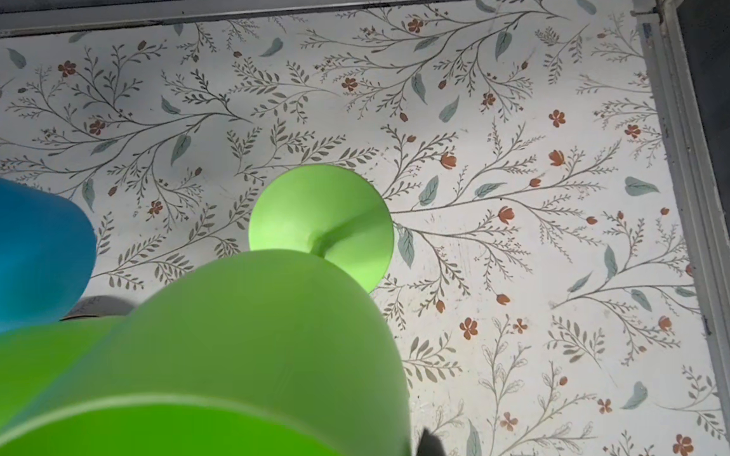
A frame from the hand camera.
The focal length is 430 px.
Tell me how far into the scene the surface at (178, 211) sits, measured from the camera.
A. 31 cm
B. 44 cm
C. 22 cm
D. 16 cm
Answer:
B
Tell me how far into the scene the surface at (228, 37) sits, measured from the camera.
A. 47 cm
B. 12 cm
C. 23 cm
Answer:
A
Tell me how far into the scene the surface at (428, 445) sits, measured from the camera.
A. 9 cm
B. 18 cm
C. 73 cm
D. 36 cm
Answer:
A
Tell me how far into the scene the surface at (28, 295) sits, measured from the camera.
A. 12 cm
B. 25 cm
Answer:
B
